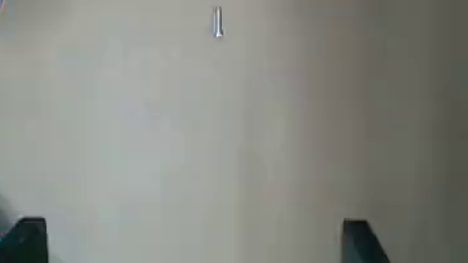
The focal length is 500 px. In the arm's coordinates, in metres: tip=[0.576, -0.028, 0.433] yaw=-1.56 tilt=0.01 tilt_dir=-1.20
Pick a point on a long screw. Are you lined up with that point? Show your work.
Long screw: at (218, 22)
Going straight down, the gripper lands at: (221, 61)
Error right in the image ~ -0.003 m
Error up in the image ~ 0.046 m
Image right, in the arm's axes = (cos(yaw), sin(yaw)) = (cos(-1.56), sin(-1.56)) = (0.011, -1.000)
Image up, in the arm's axes = (-sin(yaw), cos(yaw)) = (1.000, 0.011)
Move = error right * image right + error up * image up = -0.003 * (0.011, -1.000) + 0.046 * (1.000, 0.011) = (0.046, 0.004) m
Goal = tip + move = (0.576, -0.028) + (0.046, 0.004) = (0.622, -0.024) m
Length of the move = sqrt(0.046**2 + 0.004**2) = 0.046 m
Lined up (within 0.02 m)? 0.046 >= 0.02, so no
